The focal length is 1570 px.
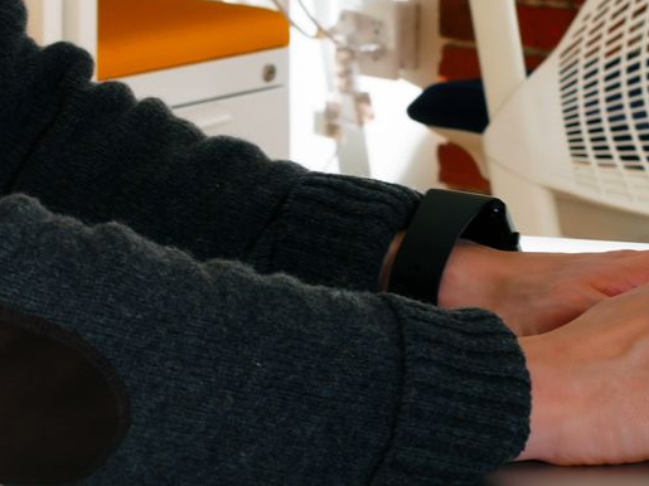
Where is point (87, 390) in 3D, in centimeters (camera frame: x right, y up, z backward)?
(-7, -4, -46)

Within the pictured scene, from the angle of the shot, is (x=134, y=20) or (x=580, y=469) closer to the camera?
(x=580, y=469)

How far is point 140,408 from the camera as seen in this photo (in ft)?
1.51

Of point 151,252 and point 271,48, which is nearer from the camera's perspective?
point 151,252

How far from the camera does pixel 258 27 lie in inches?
79.9

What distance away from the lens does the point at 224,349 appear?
1.55 feet

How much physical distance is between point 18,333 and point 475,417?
0.15 metres

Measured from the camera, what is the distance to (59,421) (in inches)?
18.2

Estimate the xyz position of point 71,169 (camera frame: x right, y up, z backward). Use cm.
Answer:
(-11, 3, -71)

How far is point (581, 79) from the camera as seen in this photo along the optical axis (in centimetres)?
177

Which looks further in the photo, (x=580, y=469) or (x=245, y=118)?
(x=245, y=118)

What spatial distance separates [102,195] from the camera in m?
0.71

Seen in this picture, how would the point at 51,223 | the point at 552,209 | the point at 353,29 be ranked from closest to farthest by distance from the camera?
the point at 51,223 → the point at 552,209 → the point at 353,29

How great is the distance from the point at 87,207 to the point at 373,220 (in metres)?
0.13

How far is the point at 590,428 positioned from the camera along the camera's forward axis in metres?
0.53

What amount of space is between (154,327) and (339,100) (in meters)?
2.73

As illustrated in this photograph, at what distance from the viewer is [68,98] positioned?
0.72 m

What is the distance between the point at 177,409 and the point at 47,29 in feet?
3.73

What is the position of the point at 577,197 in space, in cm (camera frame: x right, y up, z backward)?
(28, 5, -174)

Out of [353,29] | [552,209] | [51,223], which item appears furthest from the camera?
[353,29]

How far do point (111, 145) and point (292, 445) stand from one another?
0.27 meters

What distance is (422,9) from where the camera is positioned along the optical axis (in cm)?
295

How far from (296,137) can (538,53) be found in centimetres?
72
